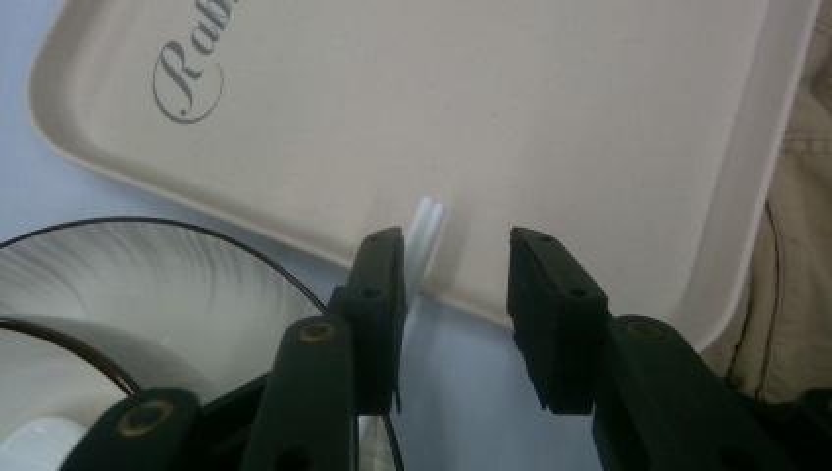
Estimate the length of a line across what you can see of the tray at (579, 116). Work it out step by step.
True size ~ 23.2 cm
Edge pixels: (106, 173), (770, 173)
Apparent size = 770 - 106 = 664 px
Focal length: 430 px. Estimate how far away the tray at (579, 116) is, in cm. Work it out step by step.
Distance = focal length * true size / apparent size = 430 * 23.2 / 664 = 15.0 cm
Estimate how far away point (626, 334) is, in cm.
6.8
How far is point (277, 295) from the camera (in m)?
0.14
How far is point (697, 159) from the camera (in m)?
0.16
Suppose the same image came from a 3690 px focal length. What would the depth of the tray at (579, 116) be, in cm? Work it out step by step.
Distance = focal length * true size / apparent size = 3690 * 23.2 / 664 = 128.9 cm
